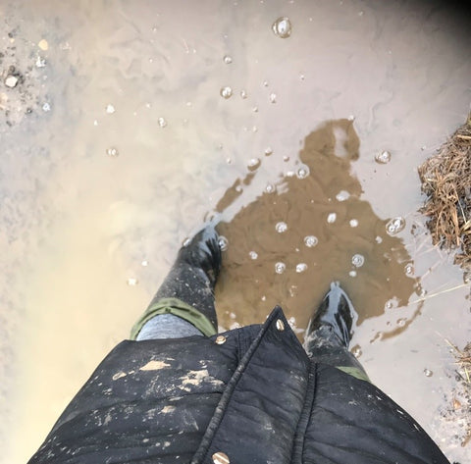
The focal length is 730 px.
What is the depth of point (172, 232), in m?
1.671
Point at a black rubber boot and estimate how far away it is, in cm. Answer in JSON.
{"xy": [195, 274], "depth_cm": 158.8}
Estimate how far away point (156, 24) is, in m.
1.617
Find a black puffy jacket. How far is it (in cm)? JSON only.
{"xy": [233, 408], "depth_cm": 106.9}
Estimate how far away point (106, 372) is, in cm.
117.3
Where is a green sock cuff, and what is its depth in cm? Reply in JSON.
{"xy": [178, 312], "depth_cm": 144.3}
